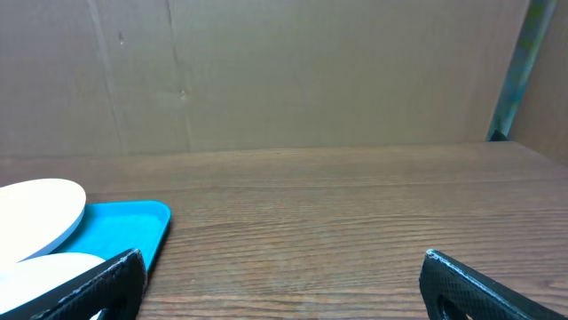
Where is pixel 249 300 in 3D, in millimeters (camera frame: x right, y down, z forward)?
(-32, 144, 293)

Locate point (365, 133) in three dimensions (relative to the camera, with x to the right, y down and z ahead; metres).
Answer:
(0.186, -0.056, 0.640)

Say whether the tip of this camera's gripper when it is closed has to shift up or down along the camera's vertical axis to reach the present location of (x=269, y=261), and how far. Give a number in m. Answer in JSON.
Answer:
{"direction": "down", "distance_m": 0.087}

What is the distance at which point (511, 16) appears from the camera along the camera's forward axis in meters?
0.550

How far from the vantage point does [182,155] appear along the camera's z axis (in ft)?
2.051

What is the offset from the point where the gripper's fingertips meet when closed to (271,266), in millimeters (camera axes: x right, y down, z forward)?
(-12, 90, 239)

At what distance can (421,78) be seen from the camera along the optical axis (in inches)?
23.38

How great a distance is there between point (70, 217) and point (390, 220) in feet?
1.452

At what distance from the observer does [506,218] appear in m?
0.401

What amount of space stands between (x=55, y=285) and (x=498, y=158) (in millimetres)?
742

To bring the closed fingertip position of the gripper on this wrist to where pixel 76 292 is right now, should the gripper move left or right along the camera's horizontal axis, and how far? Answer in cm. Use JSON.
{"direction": "left", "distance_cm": 4.6}

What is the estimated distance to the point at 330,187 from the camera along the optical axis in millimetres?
490

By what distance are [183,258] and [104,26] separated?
0.467 metres

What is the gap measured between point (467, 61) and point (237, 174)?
1.695 ft

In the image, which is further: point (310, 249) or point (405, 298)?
point (310, 249)

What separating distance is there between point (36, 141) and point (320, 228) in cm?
64.5

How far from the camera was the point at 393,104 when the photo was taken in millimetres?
615

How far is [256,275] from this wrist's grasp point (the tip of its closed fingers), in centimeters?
24.9

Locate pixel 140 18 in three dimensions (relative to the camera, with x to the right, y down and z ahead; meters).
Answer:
(-0.263, -0.262, 0.533)

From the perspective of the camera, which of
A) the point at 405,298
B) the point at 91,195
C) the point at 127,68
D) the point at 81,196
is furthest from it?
the point at 127,68

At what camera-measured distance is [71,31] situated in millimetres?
538

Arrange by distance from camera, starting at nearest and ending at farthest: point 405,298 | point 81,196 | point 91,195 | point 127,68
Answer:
1. point 405,298
2. point 81,196
3. point 91,195
4. point 127,68

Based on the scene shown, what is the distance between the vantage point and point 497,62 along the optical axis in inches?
23.03

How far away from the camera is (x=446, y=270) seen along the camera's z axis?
0.080 meters

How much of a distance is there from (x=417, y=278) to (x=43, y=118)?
745mm

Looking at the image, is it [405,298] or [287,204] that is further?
[287,204]
